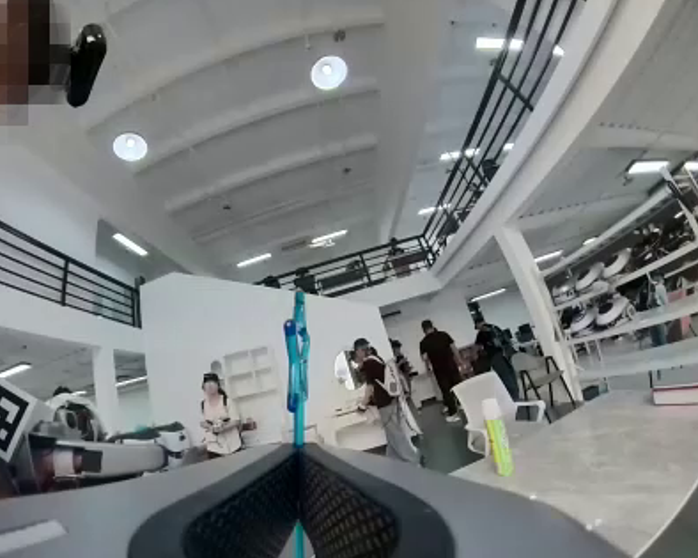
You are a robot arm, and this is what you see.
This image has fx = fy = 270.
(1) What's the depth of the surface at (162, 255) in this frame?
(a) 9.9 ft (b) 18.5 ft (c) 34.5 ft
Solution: b
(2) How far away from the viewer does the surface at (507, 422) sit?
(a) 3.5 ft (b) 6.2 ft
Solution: b
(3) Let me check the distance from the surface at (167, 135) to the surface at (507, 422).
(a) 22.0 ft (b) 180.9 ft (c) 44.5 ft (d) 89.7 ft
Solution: a
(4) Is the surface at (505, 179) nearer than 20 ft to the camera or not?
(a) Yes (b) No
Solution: a
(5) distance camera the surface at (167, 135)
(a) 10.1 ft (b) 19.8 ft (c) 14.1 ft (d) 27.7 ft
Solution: c
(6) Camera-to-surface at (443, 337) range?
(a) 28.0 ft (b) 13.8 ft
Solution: b
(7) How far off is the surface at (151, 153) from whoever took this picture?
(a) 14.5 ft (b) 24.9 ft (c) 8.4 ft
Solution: a
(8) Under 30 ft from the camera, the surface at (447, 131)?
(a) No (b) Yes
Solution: b
